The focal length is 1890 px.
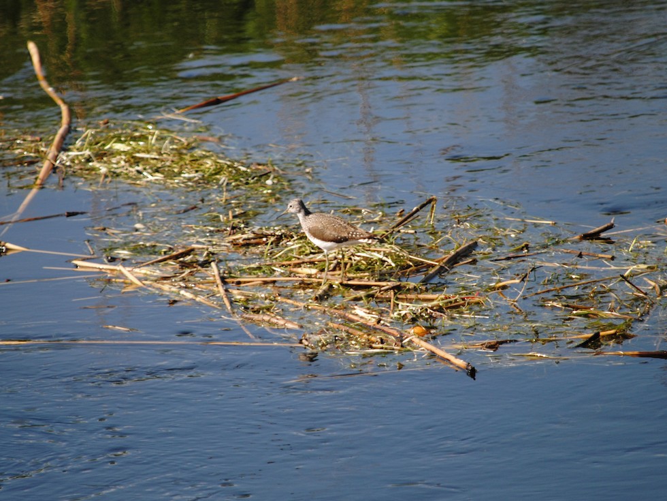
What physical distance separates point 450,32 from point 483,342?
855 inches

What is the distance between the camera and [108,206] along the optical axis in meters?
19.8

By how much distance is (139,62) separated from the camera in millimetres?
32310

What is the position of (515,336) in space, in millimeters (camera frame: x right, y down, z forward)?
(1223, 576, 12673)

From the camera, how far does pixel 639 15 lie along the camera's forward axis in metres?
33.2

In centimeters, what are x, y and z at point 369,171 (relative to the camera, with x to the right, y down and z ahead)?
(39, -86, 2063)

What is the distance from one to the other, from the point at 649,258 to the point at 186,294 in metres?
3.66

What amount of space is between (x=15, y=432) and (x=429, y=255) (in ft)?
17.7

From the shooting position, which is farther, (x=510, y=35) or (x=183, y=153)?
(x=510, y=35)

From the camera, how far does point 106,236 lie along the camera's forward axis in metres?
17.9

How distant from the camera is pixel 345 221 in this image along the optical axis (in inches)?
639

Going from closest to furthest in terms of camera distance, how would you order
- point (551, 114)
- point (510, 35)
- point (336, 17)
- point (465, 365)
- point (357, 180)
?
point (465, 365) → point (357, 180) → point (551, 114) → point (510, 35) → point (336, 17)

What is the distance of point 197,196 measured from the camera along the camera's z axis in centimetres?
1991

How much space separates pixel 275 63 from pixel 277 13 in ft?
24.4

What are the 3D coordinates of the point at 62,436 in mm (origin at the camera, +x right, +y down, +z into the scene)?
(-1583, 1085, 11014)

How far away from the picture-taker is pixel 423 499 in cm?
940

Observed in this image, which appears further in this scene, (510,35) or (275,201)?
(510,35)

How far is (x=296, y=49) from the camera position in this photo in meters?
33.0

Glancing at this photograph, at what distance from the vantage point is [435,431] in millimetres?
10586

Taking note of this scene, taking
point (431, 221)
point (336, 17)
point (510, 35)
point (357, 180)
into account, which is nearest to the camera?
point (431, 221)

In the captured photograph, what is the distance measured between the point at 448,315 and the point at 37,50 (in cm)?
1991

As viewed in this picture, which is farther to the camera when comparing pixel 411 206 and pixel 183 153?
pixel 183 153

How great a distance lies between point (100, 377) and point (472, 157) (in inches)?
368
